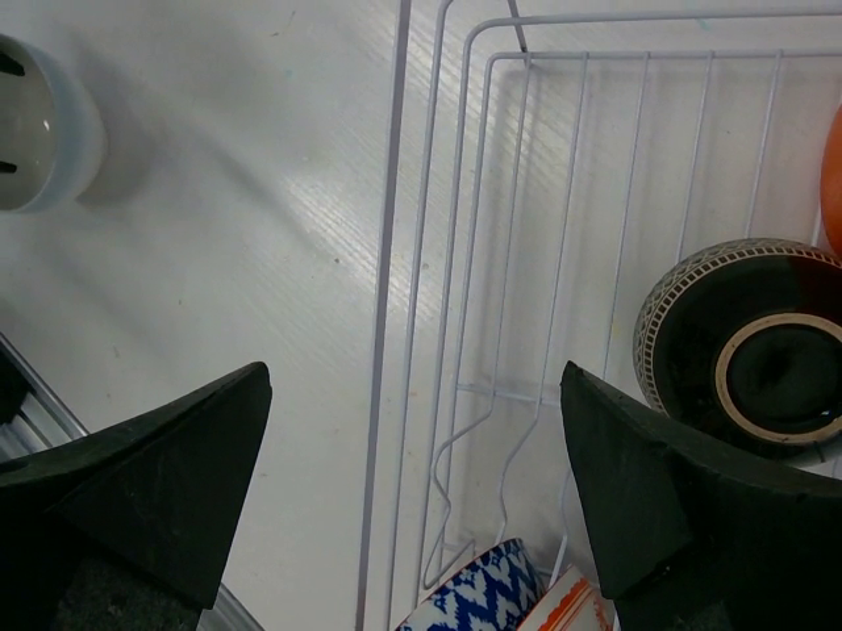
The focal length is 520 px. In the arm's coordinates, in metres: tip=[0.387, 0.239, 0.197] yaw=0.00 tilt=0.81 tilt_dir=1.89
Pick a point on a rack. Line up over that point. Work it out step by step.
Rack: pixel (619, 157)
Going straight down, the gripper lands at: (517, 309)
Error right in the picture ≈ 0.056 m
Error up in the picture ≈ 0.089 m
Picture right, in the arm's axes = (cos(yaw), sin(yaw)) = (cos(0.00), sin(0.00)) = (1.000, 0.000)
Picture up, in the arm's axes = (-sin(yaw), cos(yaw)) = (0.000, 1.000)
Move = error right × picture right + error up × picture up = 0.056 × (1.000, 0.000) + 0.089 × (0.000, 1.000) = (0.056, 0.089) m
New position = tip + move = (0.387, 0.239) + (0.056, 0.089) = (0.443, 0.328) m
Distance to move = √(0.056² + 0.089²) = 0.105 m
Lined up to begin with (within 0.02 m)? 0.105 ≥ 0.02, so no
